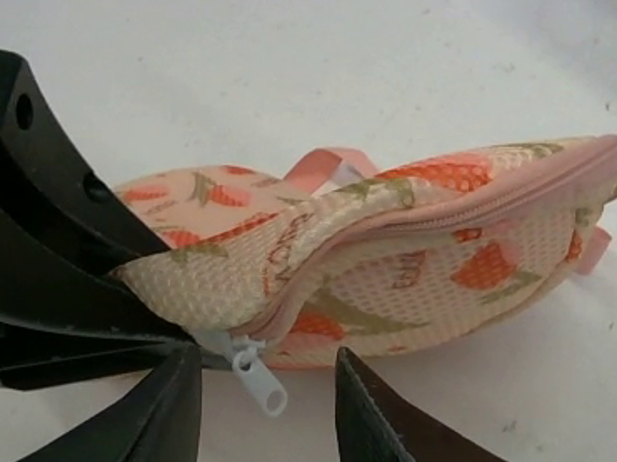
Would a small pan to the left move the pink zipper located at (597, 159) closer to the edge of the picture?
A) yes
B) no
A) yes
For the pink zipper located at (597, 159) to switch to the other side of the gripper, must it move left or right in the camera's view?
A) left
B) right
A) left
